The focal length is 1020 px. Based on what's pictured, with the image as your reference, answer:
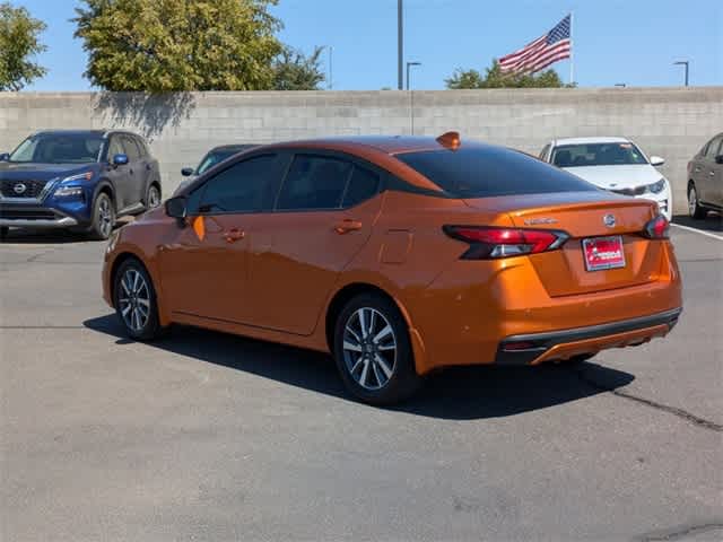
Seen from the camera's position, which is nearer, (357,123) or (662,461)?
(662,461)

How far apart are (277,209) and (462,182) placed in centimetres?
136

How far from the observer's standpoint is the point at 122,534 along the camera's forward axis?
4176 mm

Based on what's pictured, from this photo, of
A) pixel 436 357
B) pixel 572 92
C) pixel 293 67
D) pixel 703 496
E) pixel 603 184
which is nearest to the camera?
pixel 703 496

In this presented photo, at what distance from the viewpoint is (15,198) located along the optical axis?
15375 millimetres

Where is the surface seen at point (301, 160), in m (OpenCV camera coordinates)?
(-0.40, -0.73, 6.75)

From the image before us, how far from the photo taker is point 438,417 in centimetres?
580

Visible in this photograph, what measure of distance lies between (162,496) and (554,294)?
228cm

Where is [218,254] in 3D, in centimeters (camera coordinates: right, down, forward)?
(-99, -11, 707)

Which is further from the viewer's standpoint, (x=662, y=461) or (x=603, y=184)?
(x=603, y=184)

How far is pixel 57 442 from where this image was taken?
5453mm

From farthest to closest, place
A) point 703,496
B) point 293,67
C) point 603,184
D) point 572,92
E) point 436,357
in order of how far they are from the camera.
1. point 293,67
2. point 572,92
3. point 603,184
4. point 436,357
5. point 703,496

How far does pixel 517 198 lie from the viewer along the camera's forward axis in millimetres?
5785

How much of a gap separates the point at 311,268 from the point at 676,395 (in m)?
2.35

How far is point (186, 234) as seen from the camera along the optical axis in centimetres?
740

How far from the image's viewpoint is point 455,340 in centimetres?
549

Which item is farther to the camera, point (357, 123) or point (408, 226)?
point (357, 123)

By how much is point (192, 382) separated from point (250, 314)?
582 mm

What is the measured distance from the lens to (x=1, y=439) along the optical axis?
5500mm

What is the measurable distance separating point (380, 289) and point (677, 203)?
18.3 m

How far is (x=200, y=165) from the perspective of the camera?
16.5 meters

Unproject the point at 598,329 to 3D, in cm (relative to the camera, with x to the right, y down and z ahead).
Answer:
(129, 32, 559)

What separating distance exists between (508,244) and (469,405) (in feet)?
3.80
